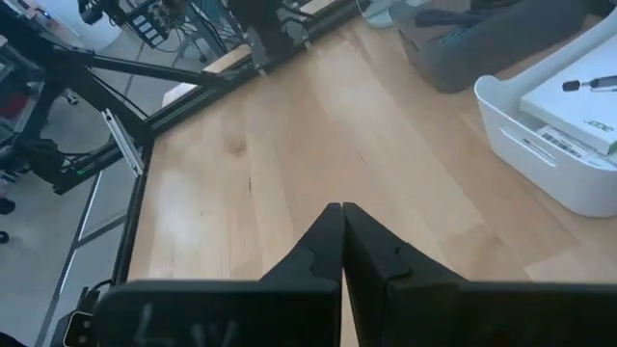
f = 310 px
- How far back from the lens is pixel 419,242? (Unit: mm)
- Approximately 303 millimetres.
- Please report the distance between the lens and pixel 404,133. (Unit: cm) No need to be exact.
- Approximately 39 centimetres.
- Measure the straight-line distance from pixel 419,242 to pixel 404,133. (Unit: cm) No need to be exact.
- Approximately 15 centimetres.
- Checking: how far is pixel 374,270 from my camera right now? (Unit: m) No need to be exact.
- Approximately 0.07 metres.
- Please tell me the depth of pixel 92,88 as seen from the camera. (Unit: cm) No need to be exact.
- Approximately 60 centimetres.
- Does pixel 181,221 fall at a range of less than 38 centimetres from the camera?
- No.
